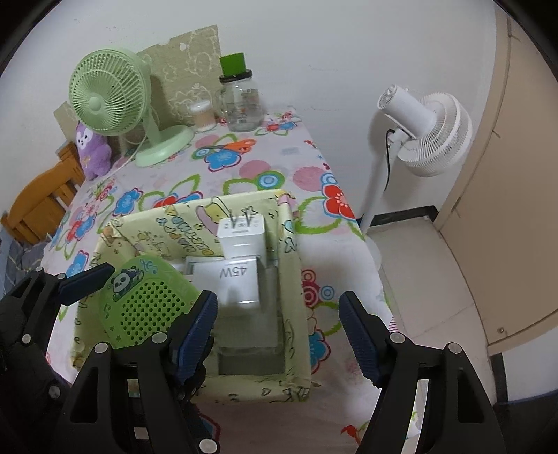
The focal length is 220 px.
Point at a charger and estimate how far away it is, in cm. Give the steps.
Location: (242, 238)
Endpoints: (219, 242), (266, 239)
Size in the image = √((266 − 219)² + (242 − 239)²) = 47 px
Physical size ≈ 3.8 cm
Depth = focal length × physical size ÷ size in the image = 220 × 3.8 ÷ 47 = 17.8 cm
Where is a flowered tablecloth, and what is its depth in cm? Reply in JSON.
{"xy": [243, 171], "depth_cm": 35.0}
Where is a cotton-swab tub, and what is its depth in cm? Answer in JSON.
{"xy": [204, 116], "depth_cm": 45.2}
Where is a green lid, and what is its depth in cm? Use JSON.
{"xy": [233, 64], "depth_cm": 31.7}
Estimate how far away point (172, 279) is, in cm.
13.3
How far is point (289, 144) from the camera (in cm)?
38.9
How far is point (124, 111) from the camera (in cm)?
27.8
